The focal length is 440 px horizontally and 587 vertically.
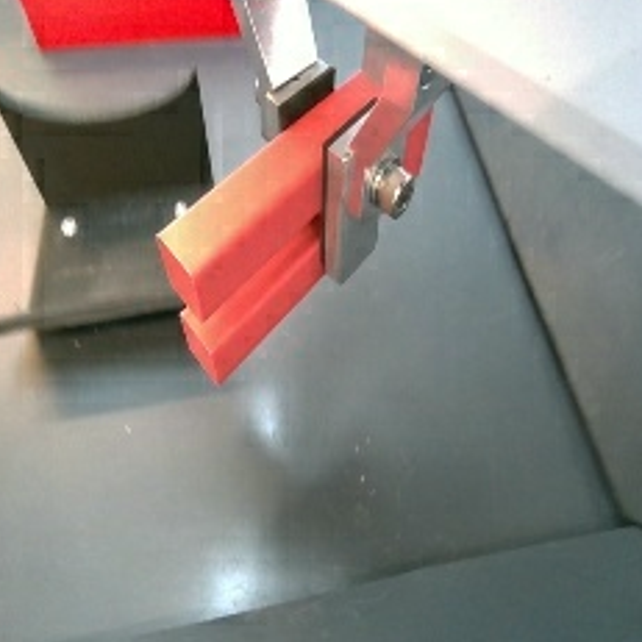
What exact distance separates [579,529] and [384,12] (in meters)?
0.236

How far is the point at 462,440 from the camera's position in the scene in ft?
0.826

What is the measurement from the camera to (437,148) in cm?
35.1

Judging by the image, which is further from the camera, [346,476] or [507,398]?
[507,398]

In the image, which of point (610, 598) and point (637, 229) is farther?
point (637, 229)

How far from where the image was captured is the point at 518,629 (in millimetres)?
182

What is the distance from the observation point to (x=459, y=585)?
0.205 metres

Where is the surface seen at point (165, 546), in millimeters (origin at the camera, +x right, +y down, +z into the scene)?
(-80, 87, 219)

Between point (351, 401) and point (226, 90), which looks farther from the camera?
point (226, 90)

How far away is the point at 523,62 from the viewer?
6.4 centimetres

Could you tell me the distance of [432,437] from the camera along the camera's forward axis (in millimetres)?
251

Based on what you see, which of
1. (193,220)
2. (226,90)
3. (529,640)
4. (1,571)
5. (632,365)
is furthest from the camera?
(226,90)

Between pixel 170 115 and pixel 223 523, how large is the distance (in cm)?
19.1

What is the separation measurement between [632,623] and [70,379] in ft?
0.960

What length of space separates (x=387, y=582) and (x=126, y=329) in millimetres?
189

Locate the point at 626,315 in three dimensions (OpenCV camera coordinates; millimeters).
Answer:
(170, -2, 246)

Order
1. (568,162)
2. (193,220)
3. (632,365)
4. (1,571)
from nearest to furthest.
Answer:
(193,220)
(1,571)
(632,365)
(568,162)

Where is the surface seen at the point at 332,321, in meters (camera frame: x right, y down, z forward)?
(0.007, 0.000, 0.280)

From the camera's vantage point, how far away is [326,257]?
140 millimetres

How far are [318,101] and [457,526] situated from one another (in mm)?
180

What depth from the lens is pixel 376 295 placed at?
0.290 metres

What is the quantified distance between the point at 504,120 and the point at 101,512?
13.21 inches

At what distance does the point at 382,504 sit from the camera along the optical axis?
0.769 ft
